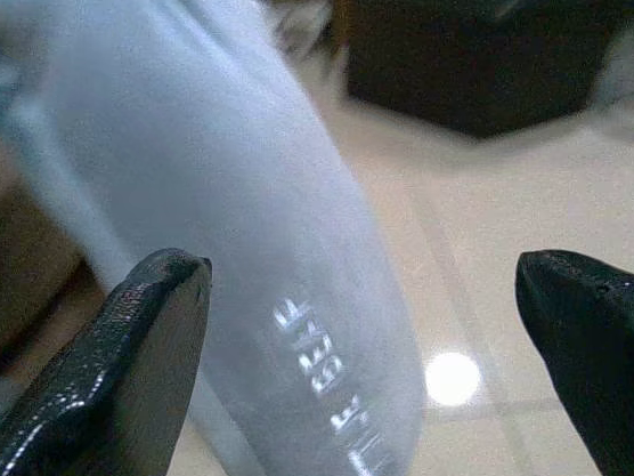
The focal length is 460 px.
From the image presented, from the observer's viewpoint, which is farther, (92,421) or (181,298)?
(181,298)

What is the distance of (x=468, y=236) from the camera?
0.783m

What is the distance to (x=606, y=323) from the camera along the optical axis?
0.070m

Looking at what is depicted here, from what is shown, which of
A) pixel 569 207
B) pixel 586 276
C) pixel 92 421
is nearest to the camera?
pixel 92 421

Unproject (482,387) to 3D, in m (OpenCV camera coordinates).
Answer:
(0.219, 0.197, 0.603)

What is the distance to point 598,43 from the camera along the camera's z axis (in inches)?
36.26

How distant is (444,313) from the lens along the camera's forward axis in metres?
0.686

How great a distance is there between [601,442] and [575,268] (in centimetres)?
2.9

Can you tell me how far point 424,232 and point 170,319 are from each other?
747mm

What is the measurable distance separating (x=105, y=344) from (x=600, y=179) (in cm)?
98.2

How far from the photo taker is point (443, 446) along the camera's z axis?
0.553m

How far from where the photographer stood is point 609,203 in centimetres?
82.0

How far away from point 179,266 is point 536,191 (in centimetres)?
87.5

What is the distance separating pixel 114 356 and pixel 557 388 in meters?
0.080

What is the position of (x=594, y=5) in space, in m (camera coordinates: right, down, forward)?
(0.528, -0.442, 0.855)

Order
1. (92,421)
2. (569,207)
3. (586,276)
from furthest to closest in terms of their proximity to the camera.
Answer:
(569,207) > (586,276) > (92,421)

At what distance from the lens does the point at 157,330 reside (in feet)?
0.234

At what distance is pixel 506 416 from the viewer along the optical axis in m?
0.575

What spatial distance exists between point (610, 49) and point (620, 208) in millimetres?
376

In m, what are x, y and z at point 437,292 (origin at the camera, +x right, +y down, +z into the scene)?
(0.187, 0.085, 0.713)

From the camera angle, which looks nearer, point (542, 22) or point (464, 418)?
point (464, 418)

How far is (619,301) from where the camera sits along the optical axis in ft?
0.228

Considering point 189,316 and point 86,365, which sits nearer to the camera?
point 86,365
